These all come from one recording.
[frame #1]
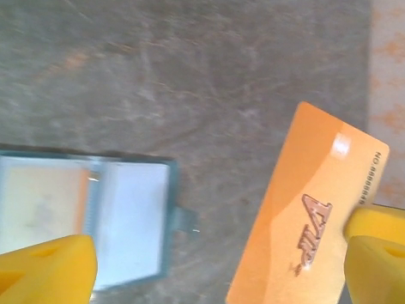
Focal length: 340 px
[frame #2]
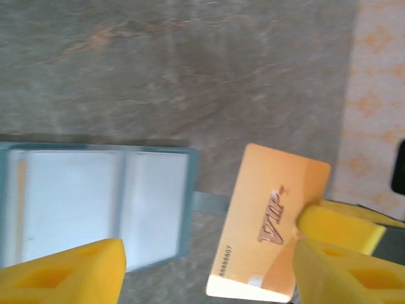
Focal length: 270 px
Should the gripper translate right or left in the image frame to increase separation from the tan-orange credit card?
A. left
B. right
A
